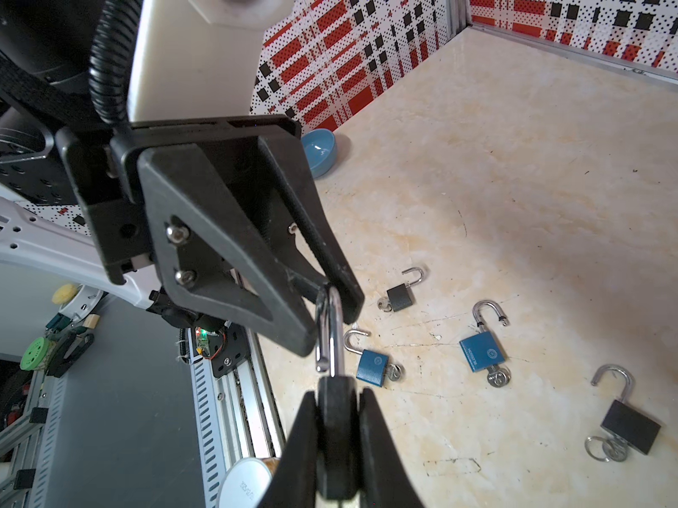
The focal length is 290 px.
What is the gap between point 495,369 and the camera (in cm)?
33.3

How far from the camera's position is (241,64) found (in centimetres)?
10.9

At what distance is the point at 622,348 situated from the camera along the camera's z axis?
0.995ft

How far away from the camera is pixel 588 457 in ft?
0.91

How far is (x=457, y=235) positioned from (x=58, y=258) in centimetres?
52.2

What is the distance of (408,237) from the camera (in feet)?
1.51

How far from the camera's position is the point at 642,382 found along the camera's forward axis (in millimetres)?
286

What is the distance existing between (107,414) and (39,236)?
381 mm

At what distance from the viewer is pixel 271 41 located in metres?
0.56

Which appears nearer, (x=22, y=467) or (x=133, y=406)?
(x=133, y=406)

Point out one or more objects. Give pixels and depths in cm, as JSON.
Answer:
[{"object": "black padlock", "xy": [336, 422], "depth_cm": 7.8}]

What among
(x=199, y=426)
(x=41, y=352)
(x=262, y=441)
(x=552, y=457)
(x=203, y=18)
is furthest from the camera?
(x=41, y=352)

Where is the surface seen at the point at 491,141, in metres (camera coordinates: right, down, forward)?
(0.257, -0.179, 0.484)

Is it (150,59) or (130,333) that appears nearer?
(150,59)

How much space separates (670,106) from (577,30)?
226 mm

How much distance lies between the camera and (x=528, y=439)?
299 mm

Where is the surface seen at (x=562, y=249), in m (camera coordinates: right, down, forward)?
(0.283, -0.006, 0.367)

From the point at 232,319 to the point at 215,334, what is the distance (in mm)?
442
